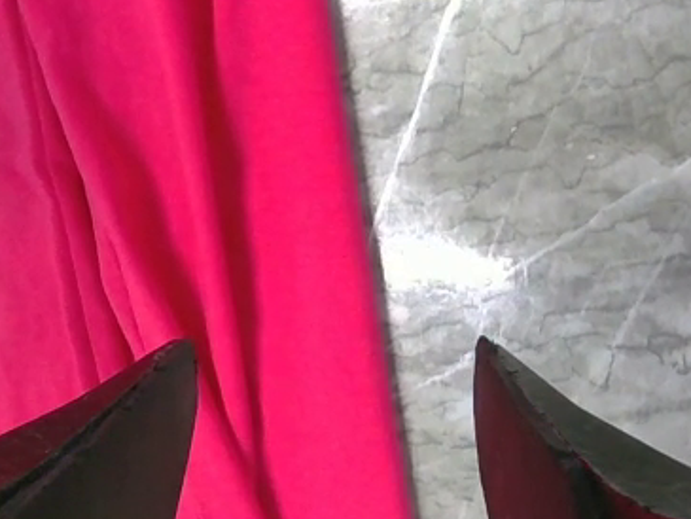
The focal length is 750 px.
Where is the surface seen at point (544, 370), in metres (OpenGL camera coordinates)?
(0.057, -0.032, -0.212)

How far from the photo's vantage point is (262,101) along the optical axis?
8.50 inches

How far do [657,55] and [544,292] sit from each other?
0.221ft

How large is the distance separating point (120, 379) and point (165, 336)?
123mm

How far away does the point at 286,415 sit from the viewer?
0.803ft

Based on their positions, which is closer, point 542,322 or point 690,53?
point 690,53

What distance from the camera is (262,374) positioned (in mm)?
243

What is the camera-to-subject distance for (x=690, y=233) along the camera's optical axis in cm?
18.6

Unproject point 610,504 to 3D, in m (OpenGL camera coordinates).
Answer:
(0.026, -0.024, -0.071)

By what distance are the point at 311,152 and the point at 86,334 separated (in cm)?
10.8

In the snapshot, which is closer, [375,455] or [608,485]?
[608,485]

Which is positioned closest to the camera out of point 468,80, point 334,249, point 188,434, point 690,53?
point 188,434

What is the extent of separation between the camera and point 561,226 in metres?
0.198

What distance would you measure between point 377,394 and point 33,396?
14.4 cm

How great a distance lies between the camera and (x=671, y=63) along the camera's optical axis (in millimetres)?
177

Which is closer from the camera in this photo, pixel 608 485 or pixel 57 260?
pixel 608 485

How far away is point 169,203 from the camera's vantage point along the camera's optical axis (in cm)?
23.3

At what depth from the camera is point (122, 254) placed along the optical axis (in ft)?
0.776

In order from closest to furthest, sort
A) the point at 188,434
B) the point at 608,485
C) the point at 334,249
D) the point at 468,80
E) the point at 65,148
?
the point at 608,485
the point at 188,434
the point at 468,80
the point at 334,249
the point at 65,148

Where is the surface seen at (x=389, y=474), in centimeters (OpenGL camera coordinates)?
(1.4, -6.9, -23.7)

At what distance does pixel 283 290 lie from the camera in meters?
0.232

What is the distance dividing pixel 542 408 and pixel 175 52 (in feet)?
0.502

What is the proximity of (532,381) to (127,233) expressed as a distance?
155 millimetres
